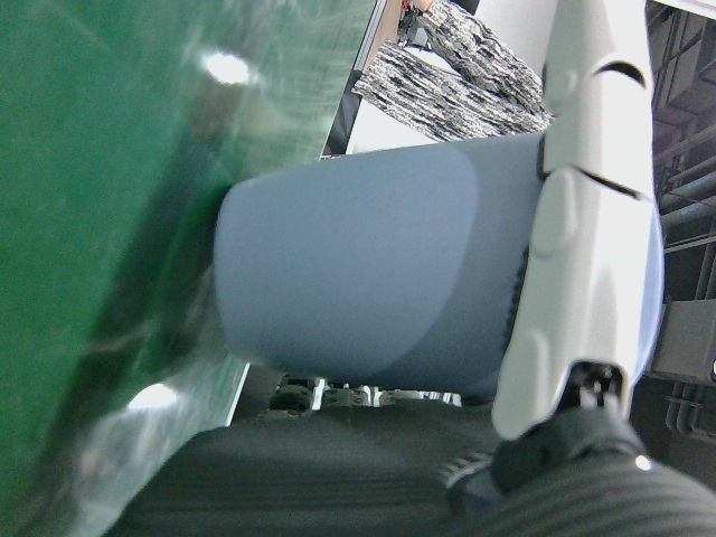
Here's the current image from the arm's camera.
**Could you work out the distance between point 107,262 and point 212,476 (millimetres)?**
48 millimetres

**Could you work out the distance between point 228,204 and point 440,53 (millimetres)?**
1350 millimetres

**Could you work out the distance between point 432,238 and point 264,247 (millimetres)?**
48 millimetres

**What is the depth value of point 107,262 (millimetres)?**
106 millimetres

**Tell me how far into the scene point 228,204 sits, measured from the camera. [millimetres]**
154 millimetres

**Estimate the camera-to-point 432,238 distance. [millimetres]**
132 millimetres

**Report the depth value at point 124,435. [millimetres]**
147 millimetres

